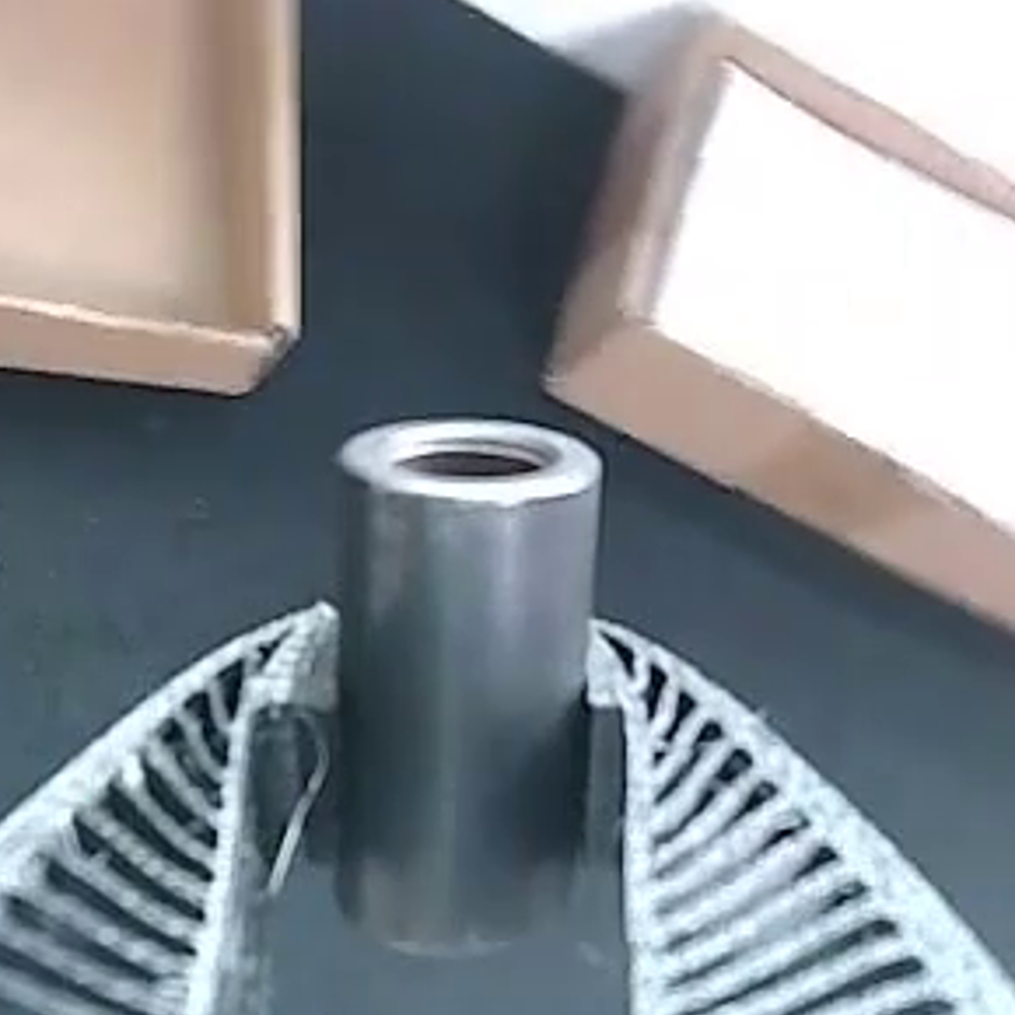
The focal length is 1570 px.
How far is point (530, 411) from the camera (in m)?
0.435
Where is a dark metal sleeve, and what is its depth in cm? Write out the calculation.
Position in the image: (467, 533)
Edge pixels: (464, 950), (471, 422)
Span in pixels = √((471 − 464)² + (950 − 422)²) = 528 px
True span ≈ 4.2 cm
Depth = focal length × true span ÷ span in pixels = 1570 × 4.2 ÷ 528 = 12.5 cm
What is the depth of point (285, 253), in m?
0.373
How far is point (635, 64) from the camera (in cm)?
47.0
